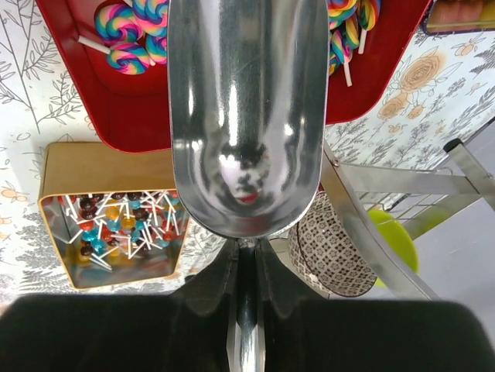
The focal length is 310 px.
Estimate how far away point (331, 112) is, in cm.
22.0
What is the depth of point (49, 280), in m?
0.415
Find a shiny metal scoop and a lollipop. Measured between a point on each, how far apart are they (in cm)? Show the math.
Shiny metal scoop: at (248, 60), depth ~ 9.3 cm
Lollipop: at (116, 22), depth ~ 16.8 cm
Gap across the image ~ 9.1 cm
Depth gap = 16.8 - 9.3 = 7.5 cm
Distance = sqrt(gap across the image**2 + depth gap**2) = sqrt(9.1**2 + 7.5**2) = 11.8 cm
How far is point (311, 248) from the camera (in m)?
0.373
